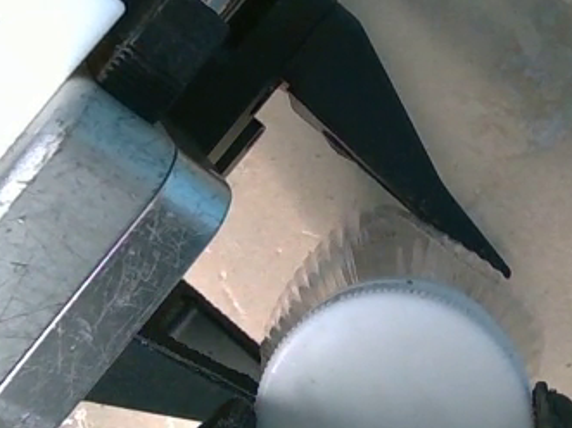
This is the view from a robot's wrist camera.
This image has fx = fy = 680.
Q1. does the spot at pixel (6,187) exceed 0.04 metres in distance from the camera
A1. Yep

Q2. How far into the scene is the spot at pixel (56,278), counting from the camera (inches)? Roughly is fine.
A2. Roughly 3 inches

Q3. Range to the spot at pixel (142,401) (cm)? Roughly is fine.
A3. Roughly 15 centimetres

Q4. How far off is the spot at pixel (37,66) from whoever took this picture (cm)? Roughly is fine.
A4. Roughly 8 centimetres

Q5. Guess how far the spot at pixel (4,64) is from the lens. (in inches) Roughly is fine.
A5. Roughly 3 inches

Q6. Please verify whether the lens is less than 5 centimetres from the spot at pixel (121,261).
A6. Nope

